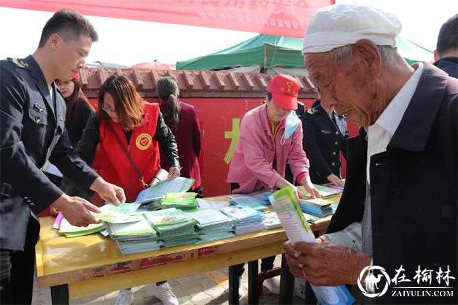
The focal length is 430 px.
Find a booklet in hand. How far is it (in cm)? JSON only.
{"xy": [116, 212], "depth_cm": 170.8}
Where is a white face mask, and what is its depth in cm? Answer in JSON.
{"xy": [289, 126], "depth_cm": 235.3}
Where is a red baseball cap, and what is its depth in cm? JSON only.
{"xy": [284, 91], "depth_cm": 224.1}
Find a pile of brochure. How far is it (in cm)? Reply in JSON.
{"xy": [134, 235], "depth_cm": 150.8}
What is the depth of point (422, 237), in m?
1.157
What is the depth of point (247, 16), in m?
2.659
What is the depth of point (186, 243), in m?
1.594
